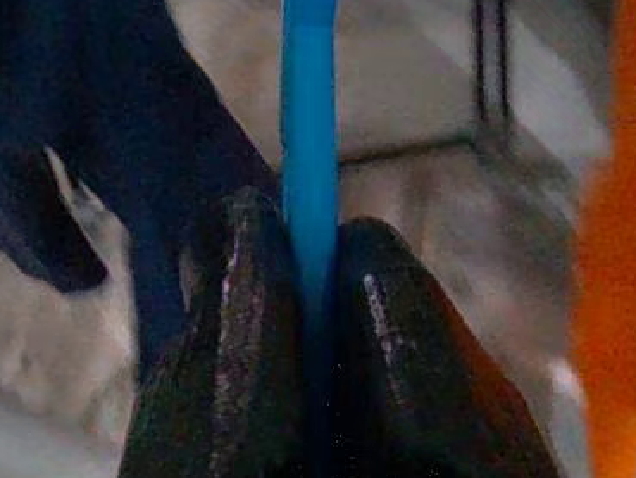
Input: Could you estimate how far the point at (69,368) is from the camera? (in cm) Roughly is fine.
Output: About 80 centimeters.
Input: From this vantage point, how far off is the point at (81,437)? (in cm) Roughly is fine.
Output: About 75 centimeters.
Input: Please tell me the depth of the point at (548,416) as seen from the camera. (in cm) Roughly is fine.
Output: About 74 centimeters.
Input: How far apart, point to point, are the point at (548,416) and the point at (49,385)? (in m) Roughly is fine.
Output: About 0.55 meters.
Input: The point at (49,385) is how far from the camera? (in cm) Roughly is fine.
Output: About 79 centimeters.
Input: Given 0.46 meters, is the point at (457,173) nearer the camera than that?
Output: No.
